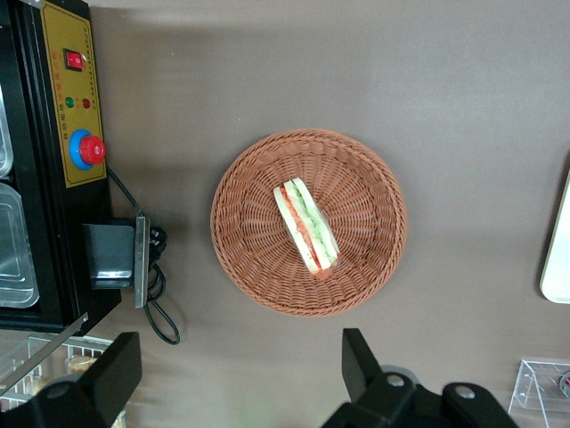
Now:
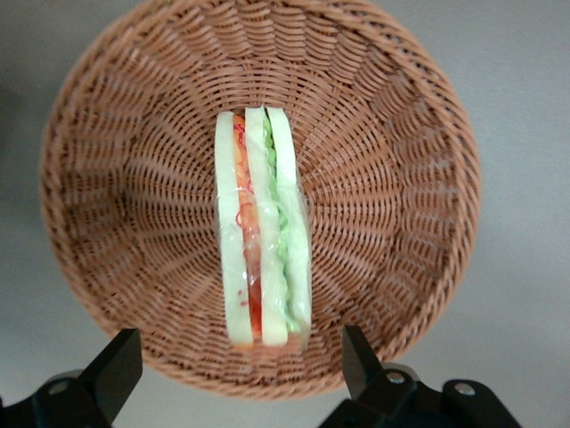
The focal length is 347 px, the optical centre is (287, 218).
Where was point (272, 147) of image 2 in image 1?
[300, 195]
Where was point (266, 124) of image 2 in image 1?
[294, 187]
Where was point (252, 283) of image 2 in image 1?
[311, 250]
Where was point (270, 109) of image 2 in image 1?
[293, 179]
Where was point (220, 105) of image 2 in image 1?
[271, 184]
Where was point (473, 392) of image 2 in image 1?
on the gripper
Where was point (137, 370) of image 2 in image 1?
on the gripper
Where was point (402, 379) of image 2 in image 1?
on the gripper
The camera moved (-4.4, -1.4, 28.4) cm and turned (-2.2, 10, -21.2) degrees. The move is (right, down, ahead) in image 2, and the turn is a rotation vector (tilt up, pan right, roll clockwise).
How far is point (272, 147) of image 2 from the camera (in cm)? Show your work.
Match in image 1: (300, 195)
Lens distortion: small
Without the rotation = (300, 195) rotated by (2.2, -10, 21.2) degrees = (250, 177)
Shift in y = 177 - 147 = 30 px
Pixels from centre = 177 - 218 = -41 px
Depth = (focal length × move down - pixels from centre × move ahead) / shift = (347 × (-1.4) - (-41) × 28.4) / 30 = (-485.8 - (-1164.4)) / 30 = 678.6 / 30 = 22.6 cm
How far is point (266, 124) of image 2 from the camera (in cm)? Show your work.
Match in image 1: (294, 187)
Lens distortion: small
Without the rotation = (294, 187) rotated by (2.2, -10, 21.2) degrees = (248, 167)
Shift in y = 167 - 124 = 43 px
Pixels from centre = 167 - 218 = -51 px
Depth = (focal length × move down - pixels from centre × move ahead) / shift = (347 × (-1.4) - (-51) × 28.4) / 43 = (-485.8 - (-1448.4)) / 43 = 962.6 / 43 = 22.4 cm
